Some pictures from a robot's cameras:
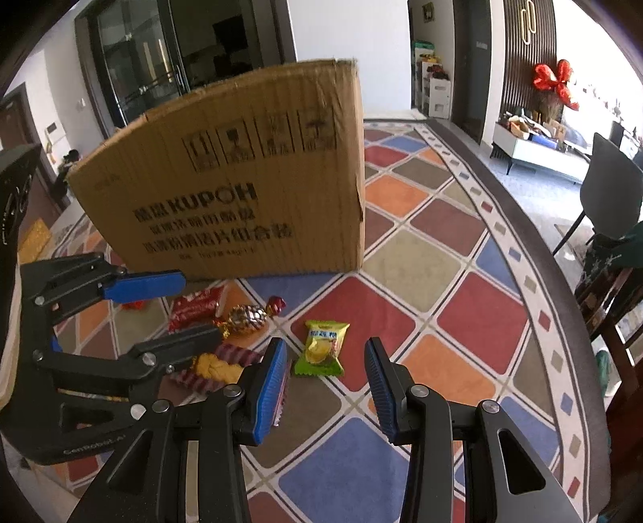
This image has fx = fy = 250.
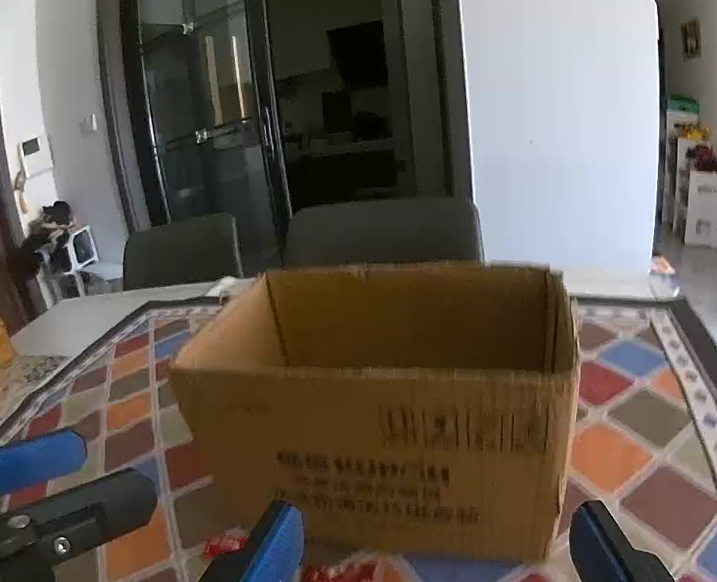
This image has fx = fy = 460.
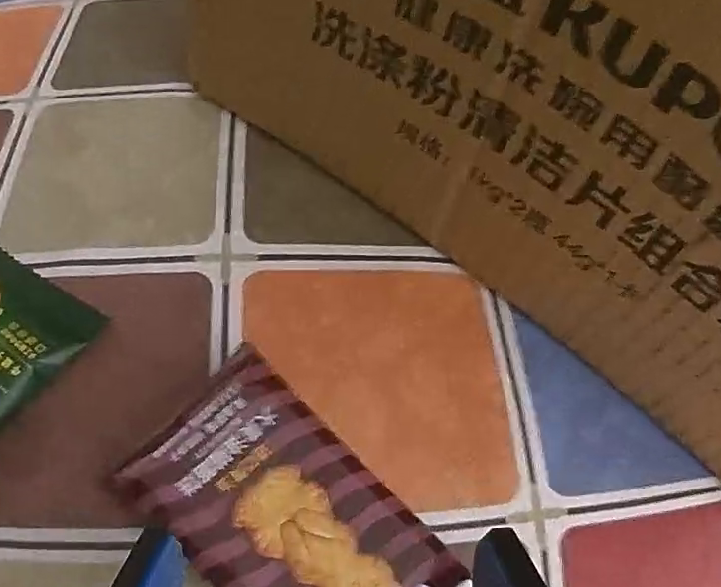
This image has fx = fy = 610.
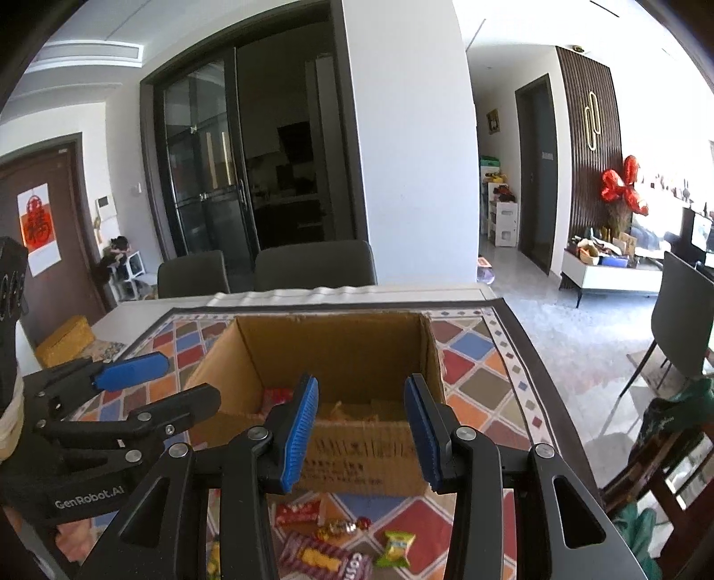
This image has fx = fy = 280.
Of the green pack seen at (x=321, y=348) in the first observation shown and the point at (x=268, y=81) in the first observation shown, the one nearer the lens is the point at (x=268, y=81) in the first observation shown.
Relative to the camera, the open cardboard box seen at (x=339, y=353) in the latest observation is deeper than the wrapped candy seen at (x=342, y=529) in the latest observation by 4.8 in.
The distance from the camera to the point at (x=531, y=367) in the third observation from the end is 13.2 in.
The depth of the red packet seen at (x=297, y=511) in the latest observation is 8.7 in.
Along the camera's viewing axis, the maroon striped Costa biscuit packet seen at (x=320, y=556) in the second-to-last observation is 4.6 in out.
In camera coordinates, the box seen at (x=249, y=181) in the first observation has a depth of 5.0 in.
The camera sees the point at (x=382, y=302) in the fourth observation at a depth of 25.5 in.
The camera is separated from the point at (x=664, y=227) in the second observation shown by 130.5 in.
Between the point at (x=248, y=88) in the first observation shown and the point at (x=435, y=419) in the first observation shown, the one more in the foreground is the point at (x=435, y=419) in the first observation shown.
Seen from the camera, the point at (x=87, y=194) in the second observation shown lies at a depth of 78.7 in.
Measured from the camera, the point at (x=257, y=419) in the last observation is 7.3 in away.
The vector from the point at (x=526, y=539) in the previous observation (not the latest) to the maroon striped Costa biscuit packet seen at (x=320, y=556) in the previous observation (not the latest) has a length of 2.1 in.
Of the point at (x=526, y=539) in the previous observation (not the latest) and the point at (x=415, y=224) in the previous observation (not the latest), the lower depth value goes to the point at (x=526, y=539) in the previous observation (not the latest).
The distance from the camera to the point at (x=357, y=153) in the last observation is 47.8 in.
